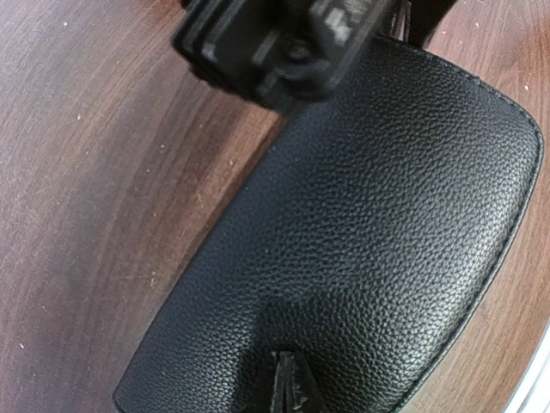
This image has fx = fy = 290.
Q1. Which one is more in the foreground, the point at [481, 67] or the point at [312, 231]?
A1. The point at [312, 231].

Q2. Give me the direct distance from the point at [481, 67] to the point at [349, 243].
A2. Around 15.0 cm.

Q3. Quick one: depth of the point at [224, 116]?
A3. Around 13.8 cm.

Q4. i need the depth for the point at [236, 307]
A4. Around 9.6 cm.

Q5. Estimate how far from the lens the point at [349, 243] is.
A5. Around 9.4 cm.

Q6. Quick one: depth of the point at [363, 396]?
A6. Around 8.4 cm.

